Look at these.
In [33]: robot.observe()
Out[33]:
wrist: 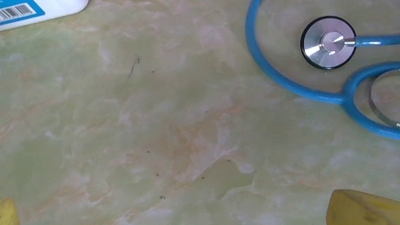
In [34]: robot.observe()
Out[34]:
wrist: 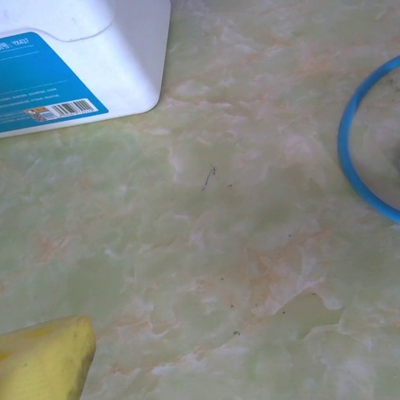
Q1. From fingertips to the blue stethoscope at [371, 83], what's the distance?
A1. 274 millimeters.

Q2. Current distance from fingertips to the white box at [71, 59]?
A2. 279 millimeters.

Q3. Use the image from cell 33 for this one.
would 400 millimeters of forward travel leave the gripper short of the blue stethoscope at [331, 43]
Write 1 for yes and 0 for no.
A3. 0

